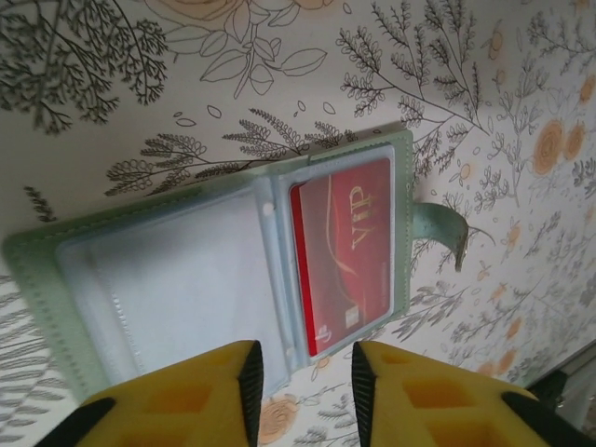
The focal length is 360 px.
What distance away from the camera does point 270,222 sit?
0.446ft

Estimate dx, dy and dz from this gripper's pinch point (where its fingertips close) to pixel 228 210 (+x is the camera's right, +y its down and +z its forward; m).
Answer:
(-0.027, -0.039, 0.032)

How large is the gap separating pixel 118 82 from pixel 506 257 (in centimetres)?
27.5

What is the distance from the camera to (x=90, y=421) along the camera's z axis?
0.185 feet

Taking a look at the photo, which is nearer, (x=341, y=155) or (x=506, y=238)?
(x=341, y=155)

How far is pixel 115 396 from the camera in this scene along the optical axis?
6.4cm

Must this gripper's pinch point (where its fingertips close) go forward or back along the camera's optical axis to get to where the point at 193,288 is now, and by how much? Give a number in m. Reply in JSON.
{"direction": "forward", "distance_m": 0.037}

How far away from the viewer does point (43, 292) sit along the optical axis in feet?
0.35

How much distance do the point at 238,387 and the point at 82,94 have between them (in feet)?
0.29

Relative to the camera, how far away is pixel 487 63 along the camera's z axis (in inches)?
7.54

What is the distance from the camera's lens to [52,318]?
11.2cm

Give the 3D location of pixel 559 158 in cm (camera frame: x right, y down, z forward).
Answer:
(19.6, -5.0, 27.2)

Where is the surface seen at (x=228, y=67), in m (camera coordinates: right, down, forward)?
(-0.024, -0.052, 0.119)

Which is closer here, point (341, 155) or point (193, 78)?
point (193, 78)

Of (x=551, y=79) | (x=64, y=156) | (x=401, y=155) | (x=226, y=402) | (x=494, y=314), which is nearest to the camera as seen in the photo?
(x=226, y=402)

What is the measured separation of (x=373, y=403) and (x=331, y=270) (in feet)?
0.31

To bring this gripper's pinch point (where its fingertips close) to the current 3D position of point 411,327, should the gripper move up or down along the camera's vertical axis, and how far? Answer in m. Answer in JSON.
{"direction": "down", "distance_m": 0.031}

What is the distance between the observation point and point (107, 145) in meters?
0.11

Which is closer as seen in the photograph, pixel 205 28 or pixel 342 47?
pixel 205 28

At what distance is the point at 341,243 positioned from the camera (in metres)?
0.16

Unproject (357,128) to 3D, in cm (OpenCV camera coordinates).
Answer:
(2.4, -4.1, 15.6)

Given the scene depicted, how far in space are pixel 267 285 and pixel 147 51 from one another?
3.58 inches

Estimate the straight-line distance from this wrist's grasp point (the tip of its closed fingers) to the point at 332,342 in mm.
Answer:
89

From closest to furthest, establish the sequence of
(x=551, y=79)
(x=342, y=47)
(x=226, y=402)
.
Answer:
(x=226, y=402), (x=342, y=47), (x=551, y=79)

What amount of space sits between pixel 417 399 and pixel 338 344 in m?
0.11

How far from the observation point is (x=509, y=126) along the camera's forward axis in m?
0.22

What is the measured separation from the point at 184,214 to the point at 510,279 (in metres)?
0.27
